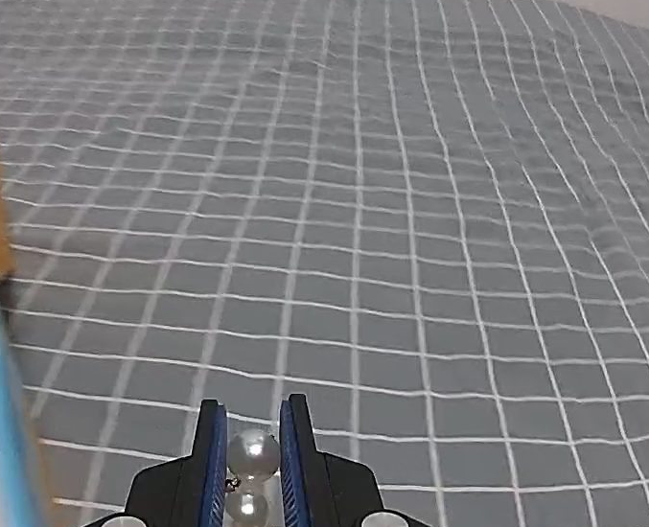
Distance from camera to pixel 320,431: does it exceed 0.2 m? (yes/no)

Yes

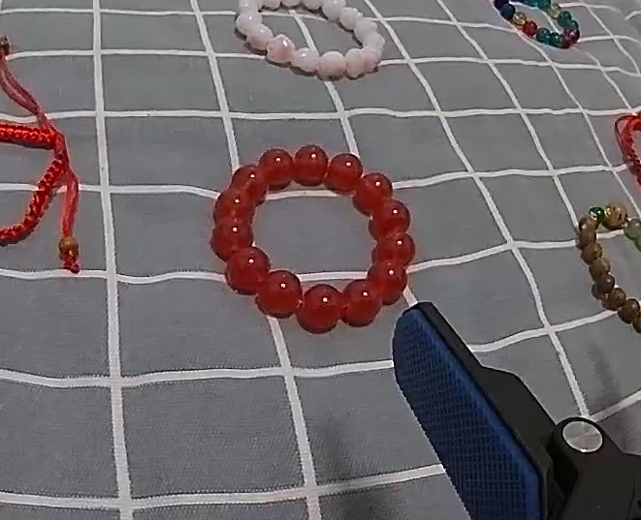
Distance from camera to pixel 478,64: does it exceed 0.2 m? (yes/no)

Yes

